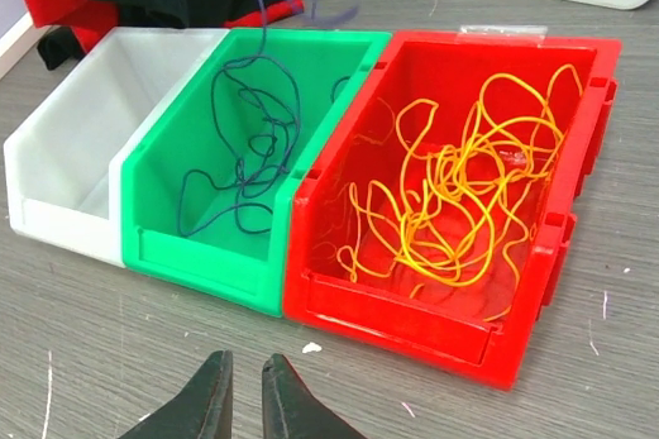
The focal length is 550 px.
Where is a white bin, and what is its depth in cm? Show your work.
Location: (89, 124)
Endpoints: (46, 242), (142, 29)
Size in the image = sqrt((142 - 46)^2 + (242 - 29)^2) = 234 px
Physical size: about 18.4 cm
Distance from the camera = focal length * physical size / size in the image = 550 * 18.4 / 234 = 43.2 cm
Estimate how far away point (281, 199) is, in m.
0.28
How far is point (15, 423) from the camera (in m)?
0.35
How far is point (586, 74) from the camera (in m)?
0.28
